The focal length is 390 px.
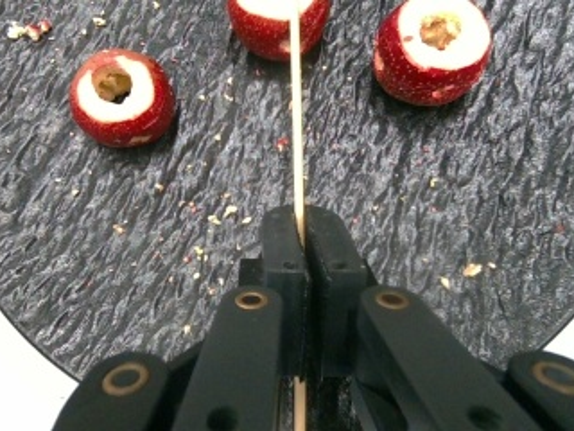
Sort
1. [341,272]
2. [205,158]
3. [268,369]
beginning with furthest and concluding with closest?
[205,158], [341,272], [268,369]

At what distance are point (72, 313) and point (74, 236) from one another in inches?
0.89

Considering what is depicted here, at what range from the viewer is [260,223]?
115 mm

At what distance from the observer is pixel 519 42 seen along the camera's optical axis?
0.125m

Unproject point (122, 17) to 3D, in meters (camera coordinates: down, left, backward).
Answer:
(-0.068, 0.056, -0.128)

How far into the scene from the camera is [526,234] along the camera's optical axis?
11.2 cm

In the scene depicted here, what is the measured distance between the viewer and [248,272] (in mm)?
88

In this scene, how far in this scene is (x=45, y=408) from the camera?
11.7cm

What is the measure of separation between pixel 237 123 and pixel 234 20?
0.099 ft

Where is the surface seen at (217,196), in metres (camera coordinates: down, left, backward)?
(-0.006, 0.022, -0.120)

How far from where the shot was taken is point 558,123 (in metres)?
0.118

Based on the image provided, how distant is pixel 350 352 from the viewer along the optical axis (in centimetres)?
7.9

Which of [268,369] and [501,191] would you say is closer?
[268,369]

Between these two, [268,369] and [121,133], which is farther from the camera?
[121,133]

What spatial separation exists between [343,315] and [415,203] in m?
0.055

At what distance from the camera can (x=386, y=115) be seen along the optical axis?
0.126m

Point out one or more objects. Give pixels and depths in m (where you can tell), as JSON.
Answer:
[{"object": "plate", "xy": [56, 223], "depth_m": 0.110}, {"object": "thin wooden skewer", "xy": [298, 135]}]

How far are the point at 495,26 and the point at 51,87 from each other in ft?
0.471
